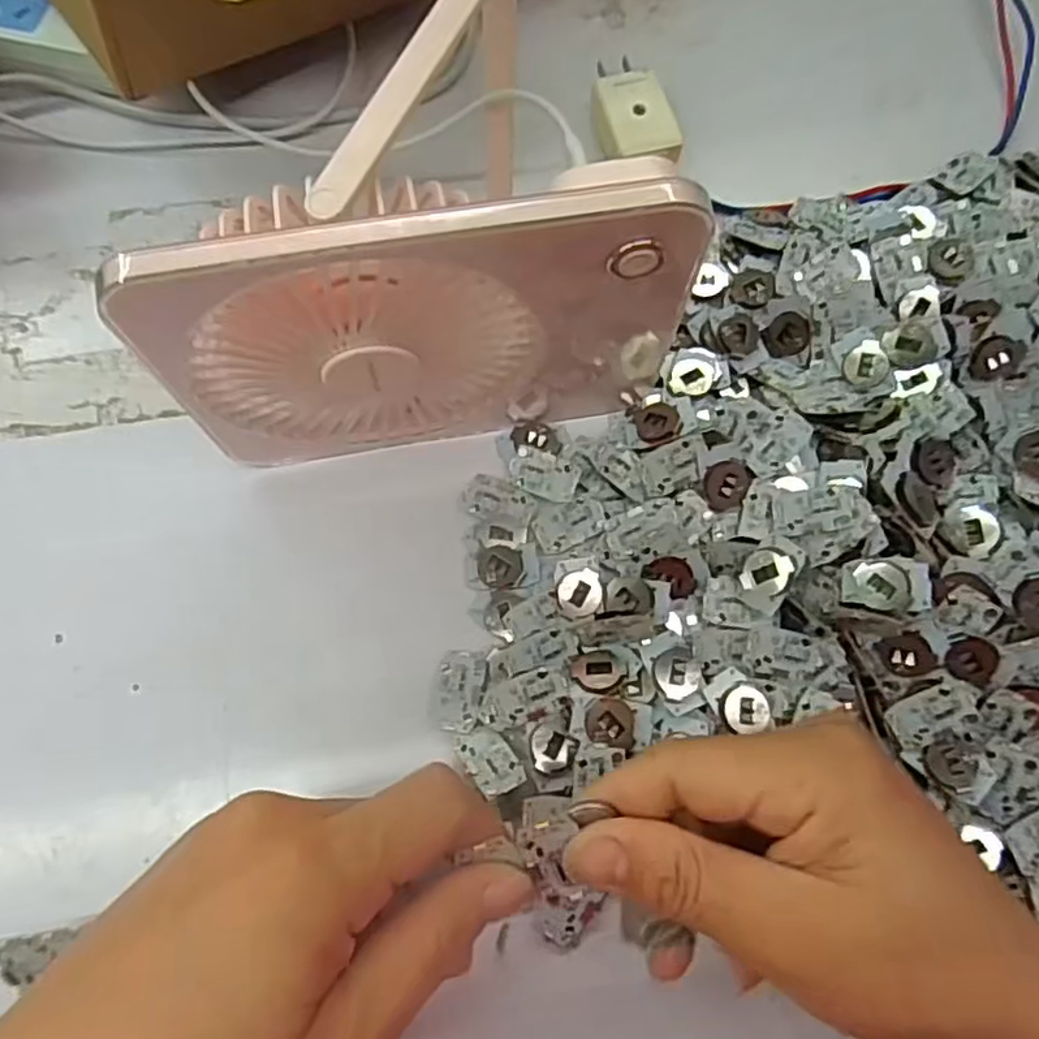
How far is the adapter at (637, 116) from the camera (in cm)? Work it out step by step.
Edges: (626, 57), (626, 157)
True size ≈ 4.8 cm
Size in the image = 157 - 57 = 100 px
Focal length ≈ 780 px
Depth = focal length × true size / size in the image = 780 × 4.8 / 100 = 37.4 cm
